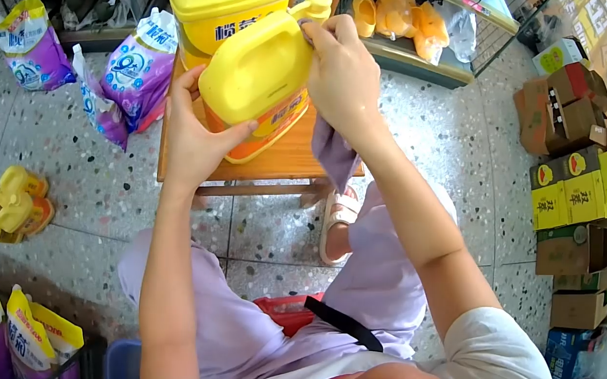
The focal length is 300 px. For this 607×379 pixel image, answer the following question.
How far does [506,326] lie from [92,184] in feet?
3.483

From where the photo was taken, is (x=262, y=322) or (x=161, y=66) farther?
(x=161, y=66)

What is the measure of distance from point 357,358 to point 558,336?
169.7 cm

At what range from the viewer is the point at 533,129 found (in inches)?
46.21

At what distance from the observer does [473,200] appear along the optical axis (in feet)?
3.639

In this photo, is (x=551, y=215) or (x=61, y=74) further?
(x=551, y=215)

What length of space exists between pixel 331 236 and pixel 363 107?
0.626 meters

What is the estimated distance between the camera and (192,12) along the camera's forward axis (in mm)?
323

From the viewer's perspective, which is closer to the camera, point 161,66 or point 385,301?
point 385,301

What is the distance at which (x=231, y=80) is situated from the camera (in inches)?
10.81

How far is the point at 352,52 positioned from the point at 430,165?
0.930 m

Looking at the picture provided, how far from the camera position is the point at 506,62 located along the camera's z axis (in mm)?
1432

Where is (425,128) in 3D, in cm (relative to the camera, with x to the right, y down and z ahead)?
(48.7, -23.8, 110.3)

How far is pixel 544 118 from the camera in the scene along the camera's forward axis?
1090mm

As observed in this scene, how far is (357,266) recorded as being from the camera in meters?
0.586

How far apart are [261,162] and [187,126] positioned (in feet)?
0.681

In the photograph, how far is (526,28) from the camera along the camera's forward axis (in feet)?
4.496

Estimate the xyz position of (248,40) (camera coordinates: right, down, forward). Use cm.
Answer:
(-5.2, -14.0, 25.5)

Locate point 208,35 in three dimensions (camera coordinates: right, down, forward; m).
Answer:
(-0.137, -0.219, 0.371)

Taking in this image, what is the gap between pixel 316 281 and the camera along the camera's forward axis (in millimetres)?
898

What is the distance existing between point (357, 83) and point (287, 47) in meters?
0.090

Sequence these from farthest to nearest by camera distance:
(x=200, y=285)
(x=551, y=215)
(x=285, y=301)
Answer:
(x=551, y=215) → (x=285, y=301) → (x=200, y=285)

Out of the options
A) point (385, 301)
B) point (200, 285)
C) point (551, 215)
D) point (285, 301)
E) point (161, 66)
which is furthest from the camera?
point (551, 215)
